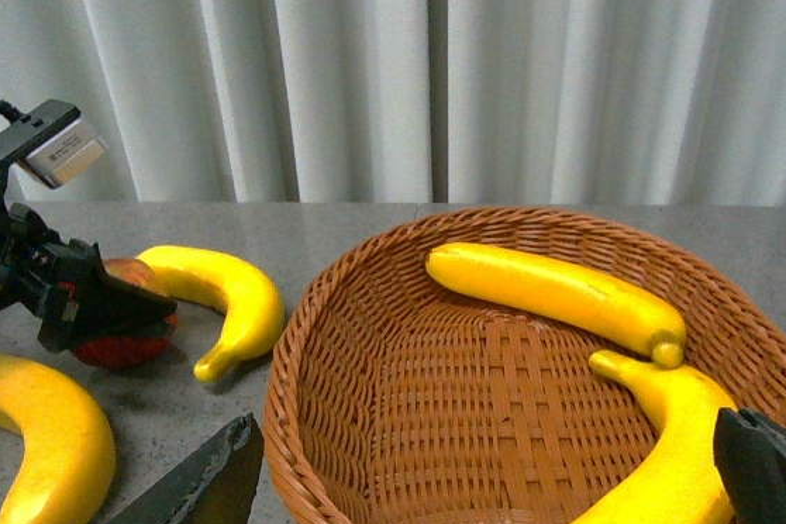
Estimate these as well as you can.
Q: If the yellow banana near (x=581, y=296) drifted to the right in the image, would it gain clearance from the apple?
(A) yes (B) no
A: (A)
Q: If the camera had to face away from the yellow banana, which way would it rotate, right or left?
(A) left (B) right
A: (A)
Q: If the gripper moved a little to the left in this view, would it get closer to the apple?
(A) yes (B) no
A: (A)
